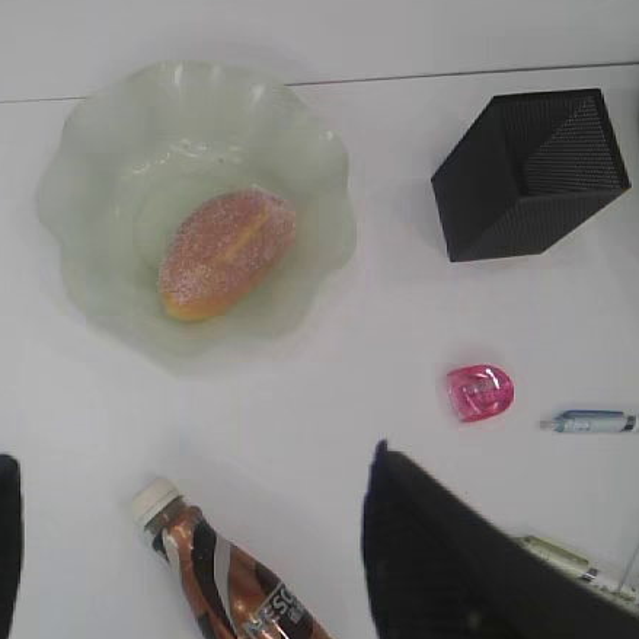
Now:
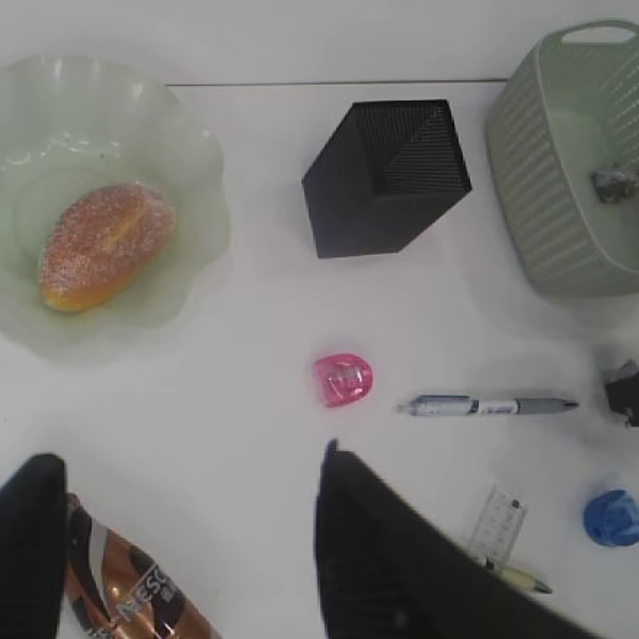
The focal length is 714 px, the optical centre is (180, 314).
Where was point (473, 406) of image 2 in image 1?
[629, 423]
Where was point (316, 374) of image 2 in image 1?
[450, 386]
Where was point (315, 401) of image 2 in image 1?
[448, 414]
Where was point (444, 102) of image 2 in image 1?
[597, 91]
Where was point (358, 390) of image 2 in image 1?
[497, 404]
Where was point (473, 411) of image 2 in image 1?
[628, 428]
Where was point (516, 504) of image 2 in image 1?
out of view
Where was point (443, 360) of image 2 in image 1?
[594, 372]
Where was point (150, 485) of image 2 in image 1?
[273, 499]
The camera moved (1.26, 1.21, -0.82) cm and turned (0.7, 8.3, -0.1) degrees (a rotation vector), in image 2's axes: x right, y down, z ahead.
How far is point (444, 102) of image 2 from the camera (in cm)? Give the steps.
In image 1: (597, 91)
Lens distortion: small
Corrected for the turn = (597, 91) rotated by (-0.7, -8.3, 0.1) degrees = (467, 116)
Parallax in x = 467 − 444 = 23 px
Pixels from centre = 467 − 180 = 287 px
Depth = (focal length × move right − pixels from centre × move ahead) / parallax = (714 × 1.26 − 287 × (-0.82)) / 23 = (899.64 − (-235.34)) / 23 = 1134.98 / 23 = 49.3 cm
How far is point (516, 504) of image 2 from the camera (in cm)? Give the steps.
In image 1: out of view, so can't triangulate
Estimated depth ≈ 52.9 cm
